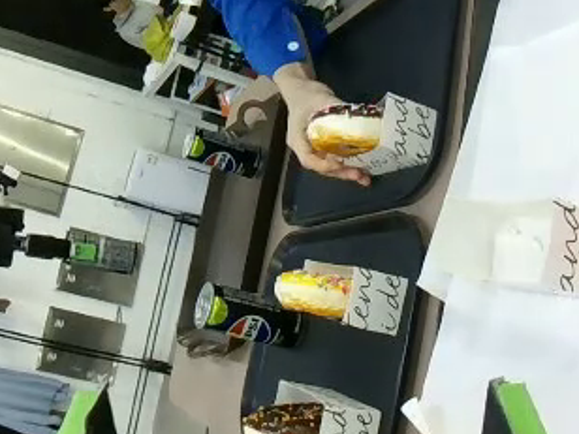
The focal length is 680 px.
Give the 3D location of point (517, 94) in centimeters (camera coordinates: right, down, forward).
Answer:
(17.0, -9.1, 48.2)

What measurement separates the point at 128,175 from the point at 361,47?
2948 mm

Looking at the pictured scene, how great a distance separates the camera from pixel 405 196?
62.6cm

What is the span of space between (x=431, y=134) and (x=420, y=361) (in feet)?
0.670

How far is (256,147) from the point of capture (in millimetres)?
1019

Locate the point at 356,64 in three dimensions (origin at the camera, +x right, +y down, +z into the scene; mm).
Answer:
(80, -183, 802)

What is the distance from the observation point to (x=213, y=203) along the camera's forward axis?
3.904 feet

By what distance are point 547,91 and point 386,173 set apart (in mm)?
225

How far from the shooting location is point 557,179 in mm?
425

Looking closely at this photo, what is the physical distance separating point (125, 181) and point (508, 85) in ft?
10.696

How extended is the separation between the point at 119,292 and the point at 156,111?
1.025 metres

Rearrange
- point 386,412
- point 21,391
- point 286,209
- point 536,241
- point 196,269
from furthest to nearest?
point 21,391 > point 196,269 > point 286,209 > point 386,412 > point 536,241

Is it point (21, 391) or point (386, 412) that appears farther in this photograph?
point (21, 391)

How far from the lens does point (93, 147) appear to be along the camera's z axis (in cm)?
352.9

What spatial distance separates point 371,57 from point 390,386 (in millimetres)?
384

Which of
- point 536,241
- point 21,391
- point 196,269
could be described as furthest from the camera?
point 21,391

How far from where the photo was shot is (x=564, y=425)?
0.365 m

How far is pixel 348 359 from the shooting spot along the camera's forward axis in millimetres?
639

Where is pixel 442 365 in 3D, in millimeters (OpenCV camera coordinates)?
(108, 105, 466)

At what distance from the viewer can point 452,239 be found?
0.484m

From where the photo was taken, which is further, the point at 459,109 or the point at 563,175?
the point at 459,109

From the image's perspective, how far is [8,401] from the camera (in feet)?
9.076

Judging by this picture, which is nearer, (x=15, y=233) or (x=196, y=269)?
(x=15, y=233)
